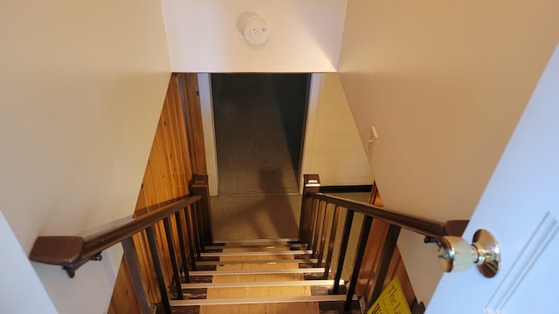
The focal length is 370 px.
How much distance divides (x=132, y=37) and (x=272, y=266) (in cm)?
195

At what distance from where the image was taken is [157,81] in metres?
2.09

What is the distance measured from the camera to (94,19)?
3.94 feet

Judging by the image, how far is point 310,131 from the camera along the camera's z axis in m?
4.07

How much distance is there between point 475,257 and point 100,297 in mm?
1143

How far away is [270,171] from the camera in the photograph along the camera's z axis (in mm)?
4926

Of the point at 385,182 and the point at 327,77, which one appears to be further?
the point at 327,77

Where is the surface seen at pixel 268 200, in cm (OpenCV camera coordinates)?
(-14, 54, 456)

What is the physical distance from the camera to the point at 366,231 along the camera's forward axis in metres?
1.72

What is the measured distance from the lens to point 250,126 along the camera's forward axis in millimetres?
5812

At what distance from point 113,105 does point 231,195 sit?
331 centimetres

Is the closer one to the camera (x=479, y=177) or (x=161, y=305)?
(x=479, y=177)

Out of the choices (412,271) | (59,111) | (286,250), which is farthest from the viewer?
(286,250)

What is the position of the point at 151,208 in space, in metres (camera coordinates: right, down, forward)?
(-0.76, 0.30, 2.18)

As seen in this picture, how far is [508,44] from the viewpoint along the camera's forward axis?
2.74ft

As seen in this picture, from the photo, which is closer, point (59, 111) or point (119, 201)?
point (59, 111)

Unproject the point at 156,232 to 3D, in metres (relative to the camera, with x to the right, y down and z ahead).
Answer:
(-0.78, 0.48, 2.34)

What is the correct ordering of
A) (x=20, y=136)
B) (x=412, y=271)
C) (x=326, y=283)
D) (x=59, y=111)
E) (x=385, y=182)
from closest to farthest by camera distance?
(x=20, y=136), (x=59, y=111), (x=412, y=271), (x=385, y=182), (x=326, y=283)

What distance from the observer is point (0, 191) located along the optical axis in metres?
0.74

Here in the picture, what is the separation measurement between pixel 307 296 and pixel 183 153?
1882 mm

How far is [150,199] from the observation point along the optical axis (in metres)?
2.14

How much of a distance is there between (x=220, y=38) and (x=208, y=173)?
225cm

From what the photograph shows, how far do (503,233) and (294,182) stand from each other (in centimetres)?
415
